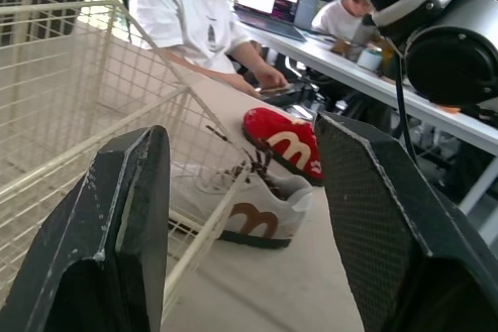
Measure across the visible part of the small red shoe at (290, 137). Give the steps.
Actual size ~ 6.7 cm
Edge pixels: (275, 159), (303, 121)
Size in pixels = sqrt((303 - 275)**2 + (159 - 121)**2) = 47 px
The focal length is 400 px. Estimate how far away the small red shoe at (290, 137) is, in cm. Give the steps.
Depth = focal length * actual size / size in pixels = 400 * 6.7 / 47 = 57.0 cm
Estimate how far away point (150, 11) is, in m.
1.027
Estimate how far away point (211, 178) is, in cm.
36.8
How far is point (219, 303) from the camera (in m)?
0.305
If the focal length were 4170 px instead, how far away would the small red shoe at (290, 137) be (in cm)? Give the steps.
Depth = focal length * actual size / size in pixels = 4170 * 6.7 / 47 = 594.4 cm
